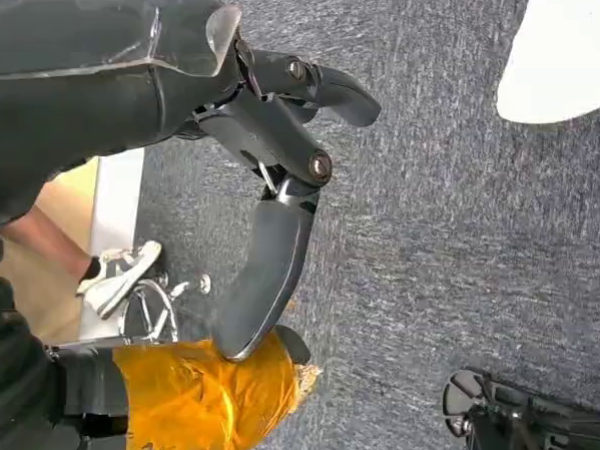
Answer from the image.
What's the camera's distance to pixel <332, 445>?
73.4 cm.
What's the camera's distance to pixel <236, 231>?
100.6 cm.
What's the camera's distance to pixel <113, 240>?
140.5 cm.
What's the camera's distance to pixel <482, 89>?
60.4 cm.
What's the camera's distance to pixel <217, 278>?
103.4 cm.
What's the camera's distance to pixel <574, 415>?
47.8 cm.
